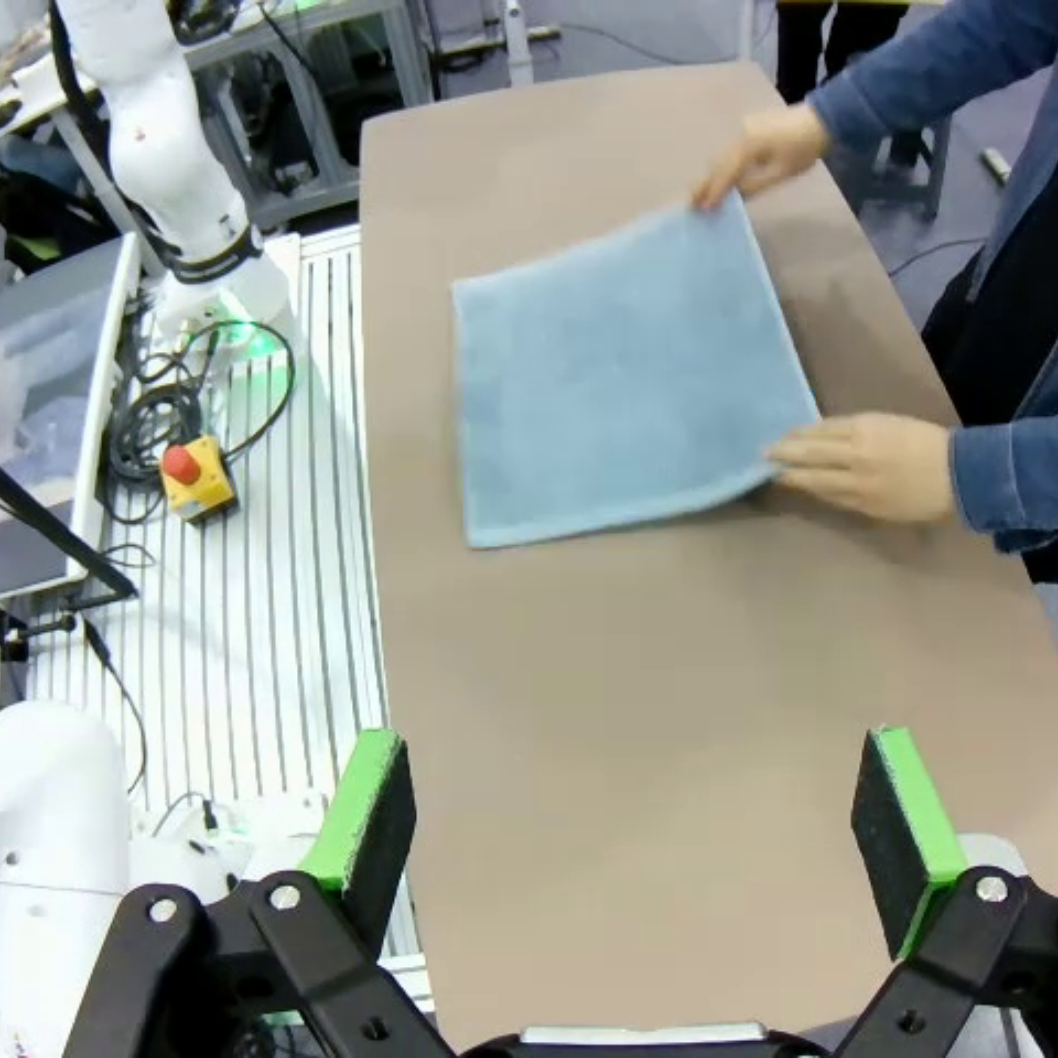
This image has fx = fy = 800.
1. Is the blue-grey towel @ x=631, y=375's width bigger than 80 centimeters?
Nope
